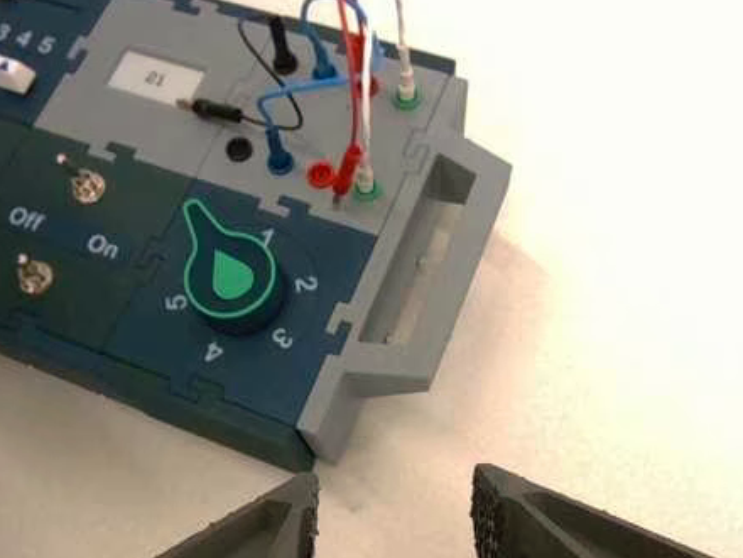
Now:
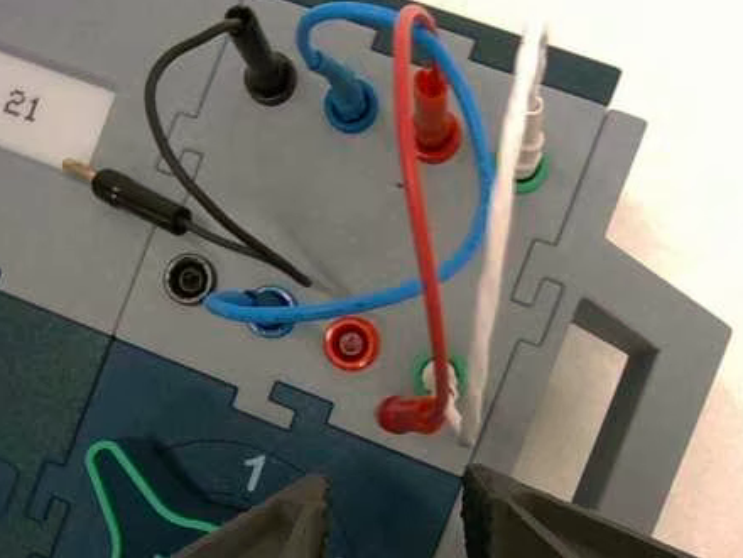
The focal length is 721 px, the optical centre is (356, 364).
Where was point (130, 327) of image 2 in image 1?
[205, 173]
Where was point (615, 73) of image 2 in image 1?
[453, 62]
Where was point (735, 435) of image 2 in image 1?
[558, 298]
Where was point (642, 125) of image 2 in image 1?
[466, 82]
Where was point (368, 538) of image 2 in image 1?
[327, 265]
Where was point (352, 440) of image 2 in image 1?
[320, 221]
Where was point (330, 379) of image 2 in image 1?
[309, 193]
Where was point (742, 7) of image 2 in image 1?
[546, 77]
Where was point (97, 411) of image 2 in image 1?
[182, 212]
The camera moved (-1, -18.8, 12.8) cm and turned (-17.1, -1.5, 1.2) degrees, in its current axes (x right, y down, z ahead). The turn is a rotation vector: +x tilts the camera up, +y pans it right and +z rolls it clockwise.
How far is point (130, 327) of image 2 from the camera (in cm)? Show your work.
In image 1: (205, 173)
Lens distortion: small
Without the rotation = (205, 173) rotated by (17.1, 1.5, -1.2) degrees = (198, -80)
Parallax in y = -80 - 327 = -407 px
Pixels from centre = -80 - 364 = -444 px
Depth = (focal length × move down - pixels from centre × move ahead) / parallax = (721 × (-18.8) - (-444) × 12.8) / (-407) = (-13554.8 - (-5683.2)) / (-407) = -7871.6 / (-407) = 19.3 cm
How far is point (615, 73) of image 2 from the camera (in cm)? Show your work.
In image 1: (453, 62)
Lens distortion: small
Without the rotation = (453, 62) rotated by (17.1, 1.5, -1.2) degrees = (484, -242)
Parallax in y = -242 - 73 = -315 px
Pixels from centre = -242 - 364 = -606 px
Depth = (focal length × move down - pixels from centre × move ahead) / parallax = (721 × (-18.8) - (-606) × 12.8) / (-315) = (-13554.8 - (-7756.8)) / (-315) = -5798 / (-315) = 18.4 cm
